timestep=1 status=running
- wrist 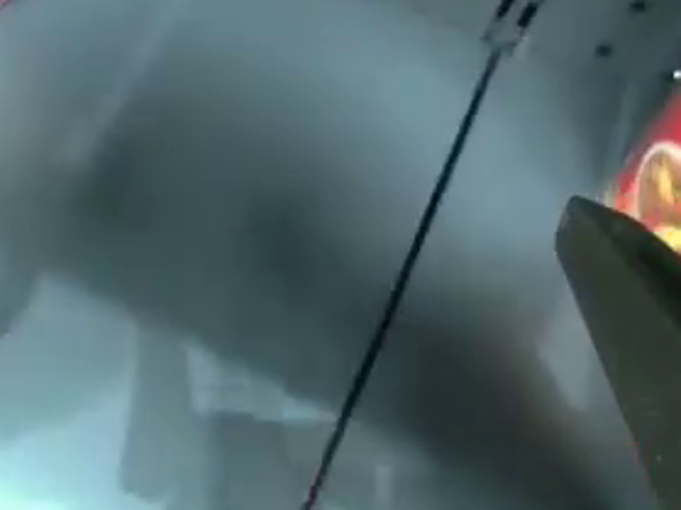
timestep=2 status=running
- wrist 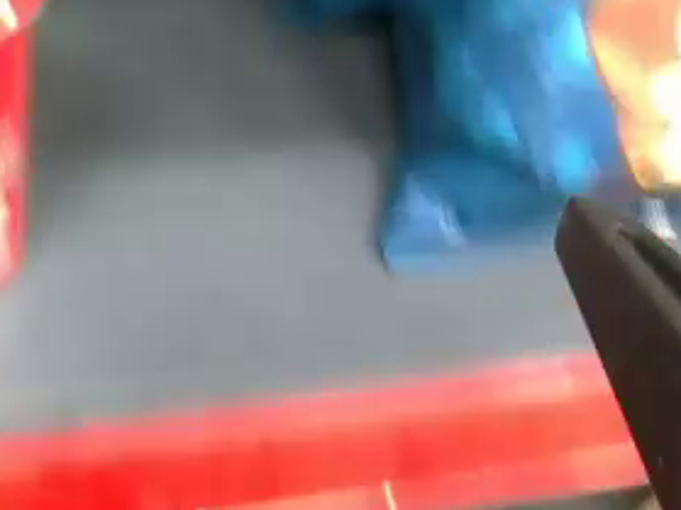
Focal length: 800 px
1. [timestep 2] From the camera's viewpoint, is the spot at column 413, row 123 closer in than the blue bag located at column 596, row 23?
no
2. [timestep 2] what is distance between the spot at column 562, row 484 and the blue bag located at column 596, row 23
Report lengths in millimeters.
150 mm
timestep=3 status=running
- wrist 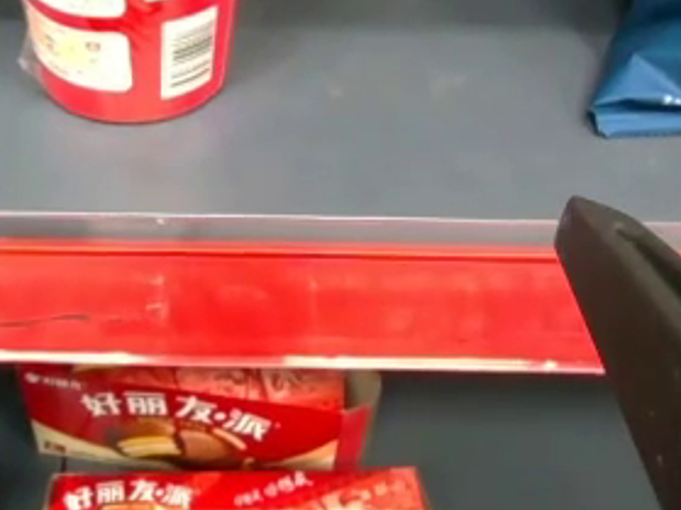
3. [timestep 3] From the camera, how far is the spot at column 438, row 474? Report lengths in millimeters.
631 mm
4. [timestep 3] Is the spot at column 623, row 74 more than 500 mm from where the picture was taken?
no
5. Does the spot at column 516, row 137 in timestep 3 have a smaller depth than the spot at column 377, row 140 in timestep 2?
yes
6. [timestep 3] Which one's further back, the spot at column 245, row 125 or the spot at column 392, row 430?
the spot at column 392, row 430
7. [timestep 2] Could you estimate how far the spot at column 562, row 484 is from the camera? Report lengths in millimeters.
275 mm
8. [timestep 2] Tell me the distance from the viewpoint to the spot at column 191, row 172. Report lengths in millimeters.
321 mm
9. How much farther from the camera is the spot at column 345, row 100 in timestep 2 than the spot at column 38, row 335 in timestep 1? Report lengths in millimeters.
122 mm
